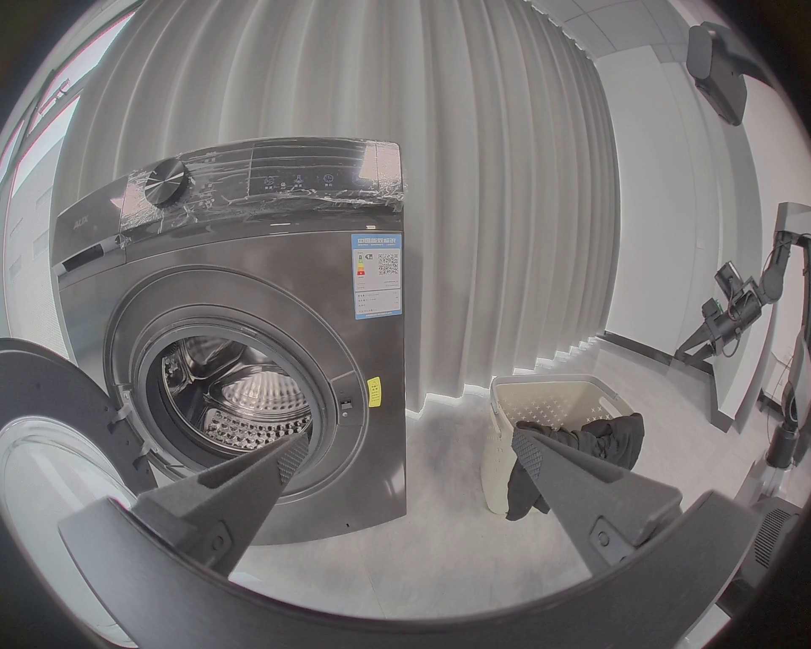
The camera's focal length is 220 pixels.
nearer of the yellow sticker at pixel (376, 393) and the blue-and-white label at pixel (376, 253):
the blue-and-white label
the blue-and-white label at pixel (376, 253) max extent:
109 mm
the blue-and-white label at pixel (376, 253) width across:
64 mm
